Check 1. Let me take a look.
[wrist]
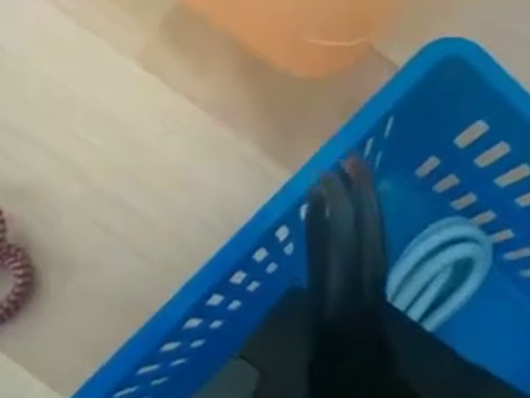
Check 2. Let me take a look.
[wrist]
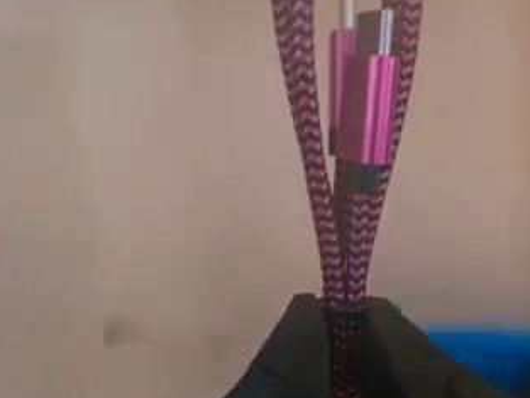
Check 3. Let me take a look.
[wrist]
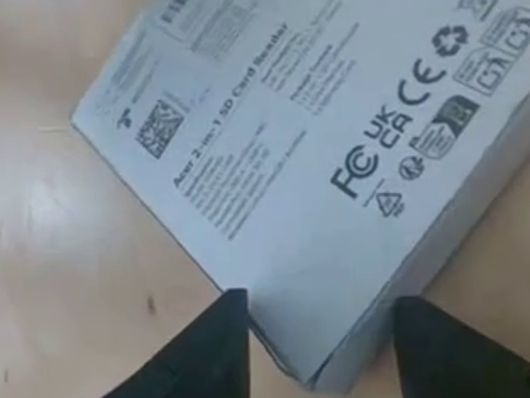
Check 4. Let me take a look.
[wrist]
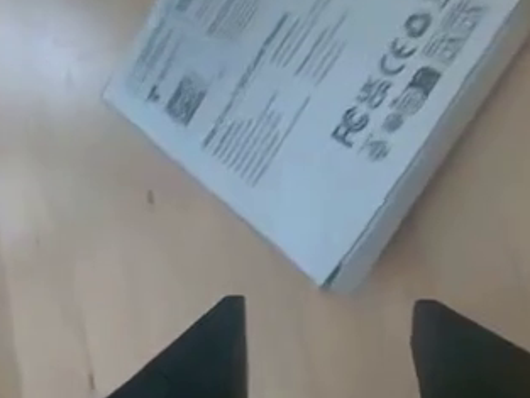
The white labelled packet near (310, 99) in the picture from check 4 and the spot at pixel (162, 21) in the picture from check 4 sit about 2.7 inches from each other.
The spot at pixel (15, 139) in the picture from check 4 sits 10.3 inches from the camera.
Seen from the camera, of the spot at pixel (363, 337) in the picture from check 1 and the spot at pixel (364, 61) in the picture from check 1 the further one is the spot at pixel (364, 61) in the picture from check 1.
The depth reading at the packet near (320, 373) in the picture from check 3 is 3.9 inches.
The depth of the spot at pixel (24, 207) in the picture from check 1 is 6.5 inches.
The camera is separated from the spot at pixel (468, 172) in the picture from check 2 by 9.0 inches.
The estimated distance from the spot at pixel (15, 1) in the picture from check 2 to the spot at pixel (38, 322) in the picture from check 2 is 5.0 inches.
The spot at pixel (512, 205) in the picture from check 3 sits 3.9 inches from the camera.
